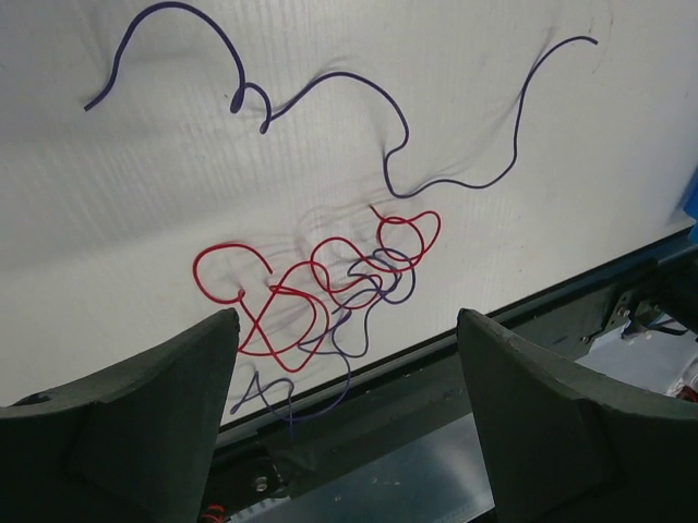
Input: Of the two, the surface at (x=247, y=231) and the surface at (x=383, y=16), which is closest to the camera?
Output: The surface at (x=383, y=16).
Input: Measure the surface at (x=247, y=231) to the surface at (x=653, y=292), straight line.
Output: ~50.0 cm.
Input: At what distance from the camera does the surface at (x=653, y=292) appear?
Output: ~50.5 cm.
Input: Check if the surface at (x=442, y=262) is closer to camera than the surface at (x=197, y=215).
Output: Nope.
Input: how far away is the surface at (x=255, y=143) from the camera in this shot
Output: ~20.8 cm.
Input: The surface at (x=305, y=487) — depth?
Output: ~43.5 cm.
